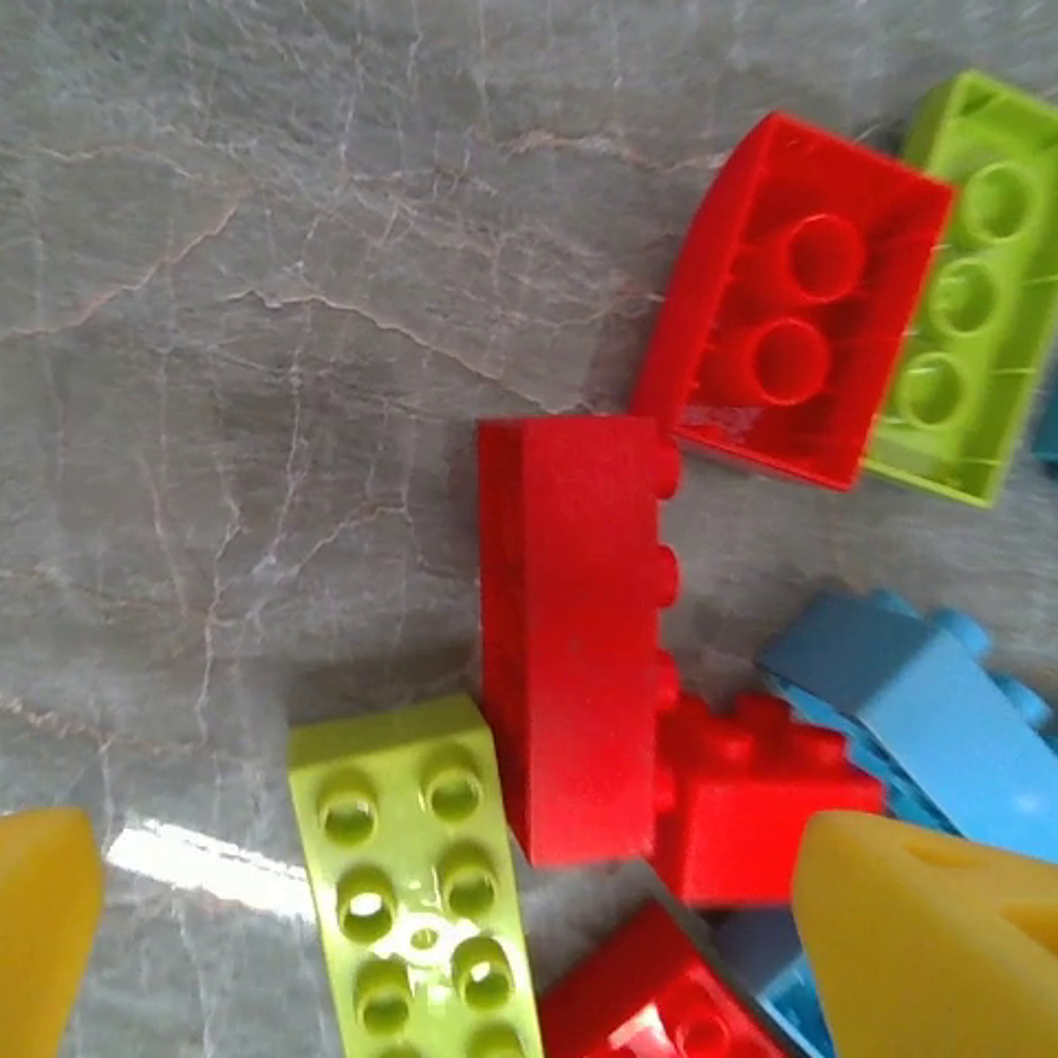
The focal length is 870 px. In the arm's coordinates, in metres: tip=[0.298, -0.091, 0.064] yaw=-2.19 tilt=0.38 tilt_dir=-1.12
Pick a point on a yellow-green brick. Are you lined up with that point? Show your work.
Yellow-green brick: pixel (397, 810)
Where the gripper would land: (397, 724)
Gap right in the image ~ -0.001 m
Gap up in the image ~ -0.012 m
Image right, in the arm's axes = (cos(yaw), sin(yaw)) = (cos(-2.19), sin(-2.19)) = (-0.580, -0.814)
Image up, in the arm's axes = (-sin(yaw), cos(yaw)) = (0.814, -0.580)
Move = gap right * image right + gap up * image up = -0.001 * (-0.580, -0.814) + (-0.012) * (0.814, -0.580) = (-0.009, 0.008) m
Target = tip + move = (0.298, -0.091) + (-0.009, 0.008) = (0.289, -0.083) m
Distance to move = sqrt((-0.009)**2 + 0.008**2) = 0.012 m
Lined up (within 0.02 m)? 0.012 < 0.02, so yes
